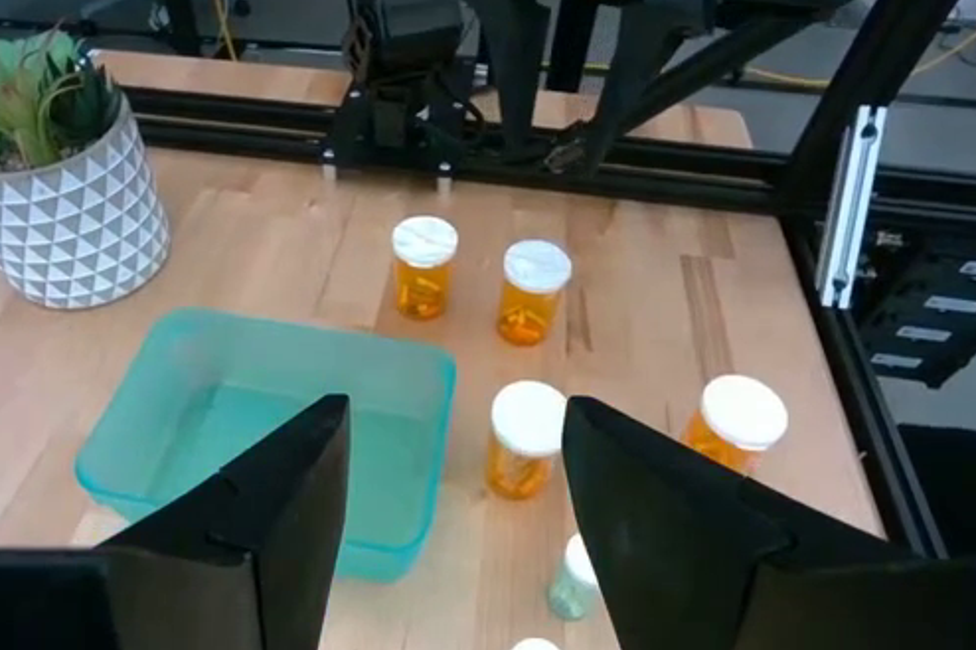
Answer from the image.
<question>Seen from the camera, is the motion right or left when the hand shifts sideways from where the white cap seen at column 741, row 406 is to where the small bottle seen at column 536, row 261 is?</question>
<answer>Left.</answer>
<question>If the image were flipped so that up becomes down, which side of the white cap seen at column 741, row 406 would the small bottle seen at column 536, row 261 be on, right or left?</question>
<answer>Left.</answer>
